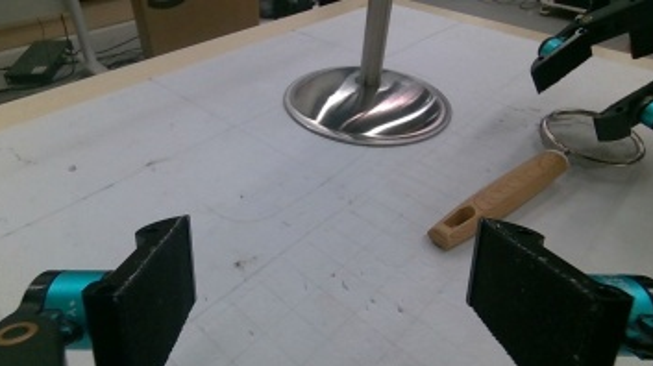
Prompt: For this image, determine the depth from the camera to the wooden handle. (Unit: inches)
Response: 9.8 in

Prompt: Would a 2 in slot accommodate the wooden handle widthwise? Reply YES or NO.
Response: YES

